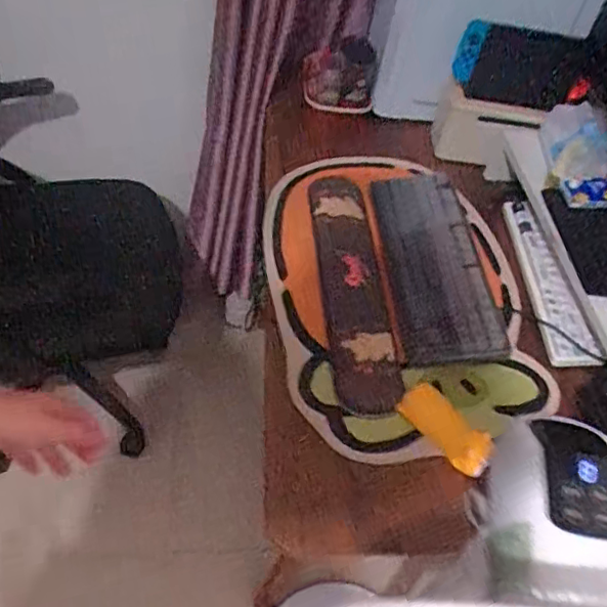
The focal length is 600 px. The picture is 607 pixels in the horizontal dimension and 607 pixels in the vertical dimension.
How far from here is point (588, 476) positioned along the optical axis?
431 millimetres

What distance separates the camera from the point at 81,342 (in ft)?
3.390

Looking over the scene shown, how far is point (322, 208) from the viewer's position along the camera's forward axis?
928mm

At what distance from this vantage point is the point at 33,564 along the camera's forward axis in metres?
1.330

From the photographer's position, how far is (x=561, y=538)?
0.407 meters

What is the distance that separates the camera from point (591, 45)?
92.6 cm

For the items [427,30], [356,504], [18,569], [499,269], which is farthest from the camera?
[18,569]

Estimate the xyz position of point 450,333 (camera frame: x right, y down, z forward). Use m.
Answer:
(0.197, 0.040, 0.802)

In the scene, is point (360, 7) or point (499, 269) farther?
point (360, 7)

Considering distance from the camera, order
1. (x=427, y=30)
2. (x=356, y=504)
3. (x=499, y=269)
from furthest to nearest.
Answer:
(x=427, y=30), (x=499, y=269), (x=356, y=504)

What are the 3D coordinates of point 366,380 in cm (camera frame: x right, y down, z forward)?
(8.3, 10.1, 78.6)

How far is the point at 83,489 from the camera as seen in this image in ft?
4.453

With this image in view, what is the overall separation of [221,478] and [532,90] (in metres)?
1.023

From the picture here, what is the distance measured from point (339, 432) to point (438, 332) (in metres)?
0.196

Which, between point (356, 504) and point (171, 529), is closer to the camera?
point (356, 504)

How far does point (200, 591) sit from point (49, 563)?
1.102 ft

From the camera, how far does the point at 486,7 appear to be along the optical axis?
109.0cm

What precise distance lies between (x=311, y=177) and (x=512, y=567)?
72.6 centimetres

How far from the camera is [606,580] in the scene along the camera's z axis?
1.307ft

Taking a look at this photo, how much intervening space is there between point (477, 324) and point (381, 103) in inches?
20.66

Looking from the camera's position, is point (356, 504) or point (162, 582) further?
point (162, 582)

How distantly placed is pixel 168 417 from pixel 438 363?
78.0 centimetres

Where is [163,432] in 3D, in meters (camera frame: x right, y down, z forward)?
(-0.318, 0.293, 1.374)
